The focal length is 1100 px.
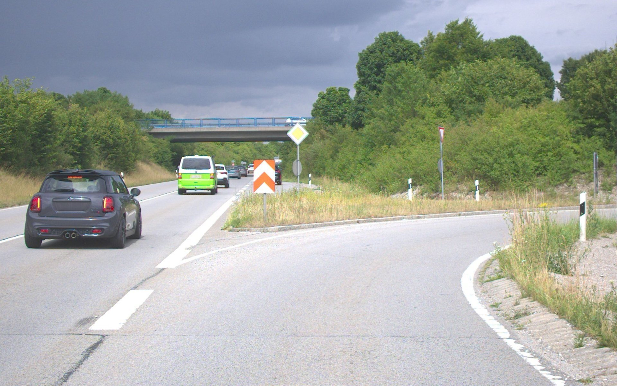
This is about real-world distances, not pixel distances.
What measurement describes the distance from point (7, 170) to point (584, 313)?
49697mm

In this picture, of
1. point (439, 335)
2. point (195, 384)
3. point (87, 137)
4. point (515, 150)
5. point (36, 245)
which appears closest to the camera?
point (195, 384)

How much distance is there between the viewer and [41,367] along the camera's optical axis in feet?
26.9

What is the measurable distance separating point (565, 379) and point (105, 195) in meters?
11.9

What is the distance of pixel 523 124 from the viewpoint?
50.5 m

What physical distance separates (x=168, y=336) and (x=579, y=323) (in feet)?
12.0

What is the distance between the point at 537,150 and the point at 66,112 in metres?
30.9

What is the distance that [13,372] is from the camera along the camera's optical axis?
26.0 ft

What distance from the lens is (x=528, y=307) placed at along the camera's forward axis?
451 inches

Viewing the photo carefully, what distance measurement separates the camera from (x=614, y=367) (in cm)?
812

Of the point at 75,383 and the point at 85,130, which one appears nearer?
the point at 75,383

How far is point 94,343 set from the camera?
9286 mm

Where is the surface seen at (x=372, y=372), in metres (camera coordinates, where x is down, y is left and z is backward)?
(1.34, -0.49, -8.13)

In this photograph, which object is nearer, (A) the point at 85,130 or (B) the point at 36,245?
(B) the point at 36,245

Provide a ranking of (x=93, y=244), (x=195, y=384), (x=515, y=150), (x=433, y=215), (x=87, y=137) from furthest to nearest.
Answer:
(x=87, y=137) > (x=515, y=150) > (x=433, y=215) > (x=93, y=244) > (x=195, y=384)

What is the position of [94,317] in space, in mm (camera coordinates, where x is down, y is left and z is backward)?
(1243, 2057, -10701)

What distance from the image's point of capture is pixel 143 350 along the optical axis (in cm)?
904

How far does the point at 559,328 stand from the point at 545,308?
3.78 feet

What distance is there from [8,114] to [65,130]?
978 centimetres

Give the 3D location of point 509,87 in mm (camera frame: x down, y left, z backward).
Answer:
(-5454, -10966, -59416)

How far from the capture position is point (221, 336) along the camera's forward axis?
9774 millimetres

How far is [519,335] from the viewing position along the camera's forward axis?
990cm

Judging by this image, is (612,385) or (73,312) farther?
(73,312)
